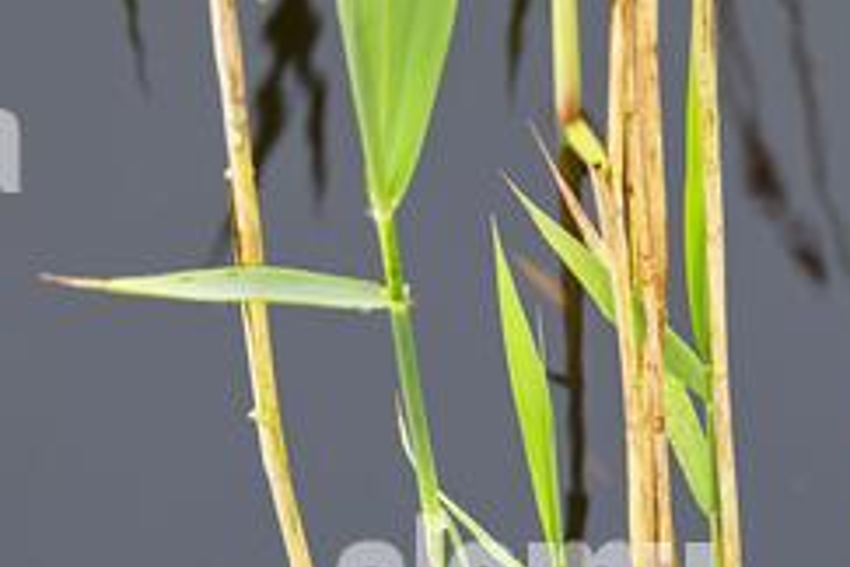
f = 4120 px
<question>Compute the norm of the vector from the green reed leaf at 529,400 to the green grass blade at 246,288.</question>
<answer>0.14 meters</answer>
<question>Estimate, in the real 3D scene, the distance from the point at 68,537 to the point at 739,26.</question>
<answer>0.45 meters</answer>
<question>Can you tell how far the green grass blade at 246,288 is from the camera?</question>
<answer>1.48 meters</answer>
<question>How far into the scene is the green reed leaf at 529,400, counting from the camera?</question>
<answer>1.58 meters</answer>
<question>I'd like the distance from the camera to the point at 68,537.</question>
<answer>1.77 meters</answer>
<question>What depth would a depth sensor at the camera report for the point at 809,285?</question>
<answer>1.85 meters</answer>
